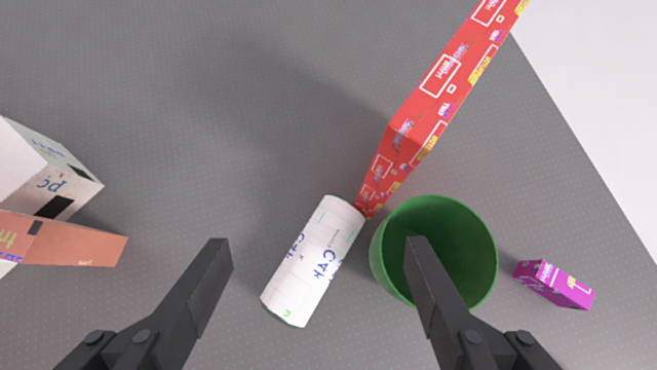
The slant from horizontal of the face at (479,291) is 89 degrees.
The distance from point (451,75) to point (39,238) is 33 cm.
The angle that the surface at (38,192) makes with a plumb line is 0 degrees.
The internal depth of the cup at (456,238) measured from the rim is 11 cm.
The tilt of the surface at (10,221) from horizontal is 0 degrees.
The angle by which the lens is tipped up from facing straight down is 18 degrees.
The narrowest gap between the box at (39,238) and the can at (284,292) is 18 cm.
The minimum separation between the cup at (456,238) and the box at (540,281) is 8 cm.
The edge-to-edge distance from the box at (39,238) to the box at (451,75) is 27 cm.
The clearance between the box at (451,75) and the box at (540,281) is 17 cm.
